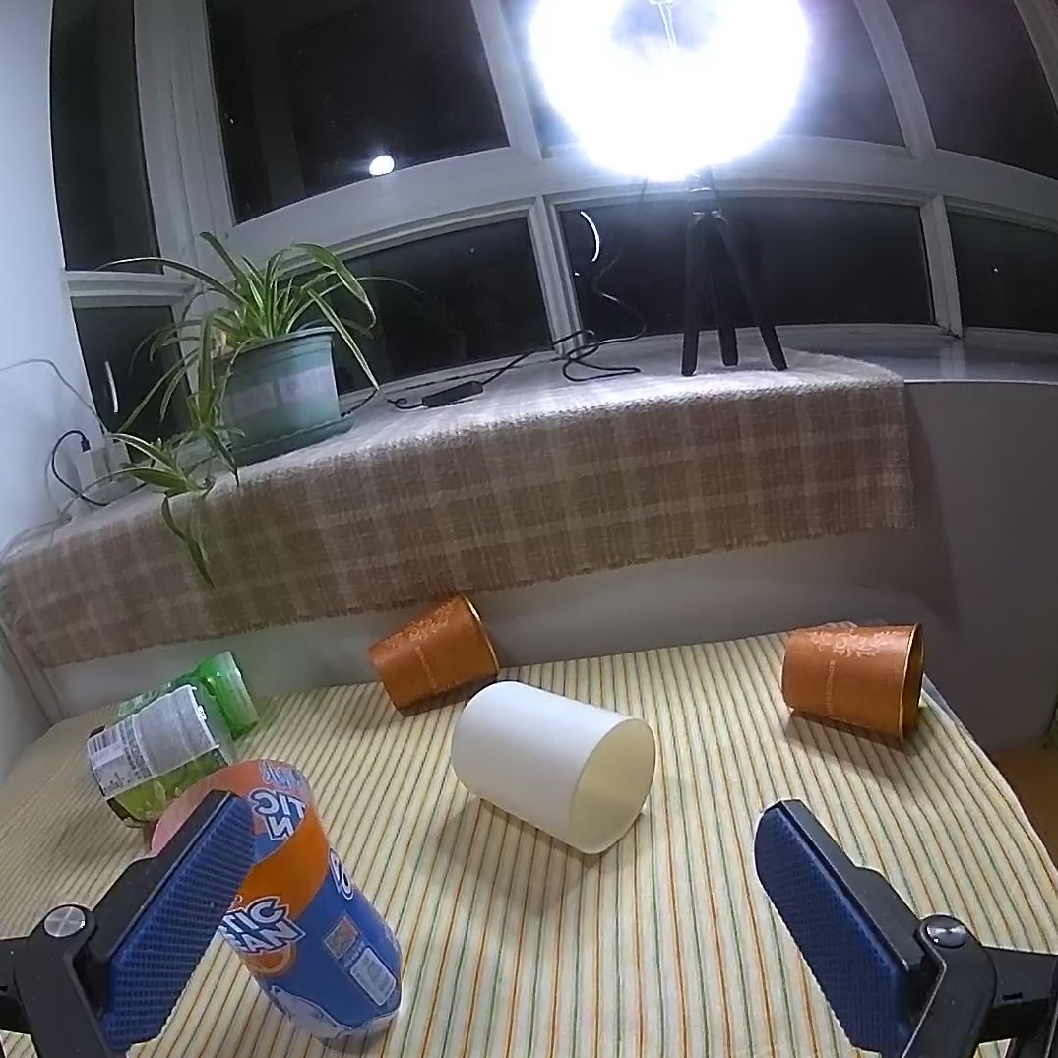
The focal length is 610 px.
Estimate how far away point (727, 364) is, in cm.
51.3
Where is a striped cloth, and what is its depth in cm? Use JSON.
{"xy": [612, 1029], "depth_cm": 20.9}
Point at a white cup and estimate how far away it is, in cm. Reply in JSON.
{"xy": [569, 768], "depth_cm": 27.5}
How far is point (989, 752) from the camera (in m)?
0.54
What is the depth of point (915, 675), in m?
0.32
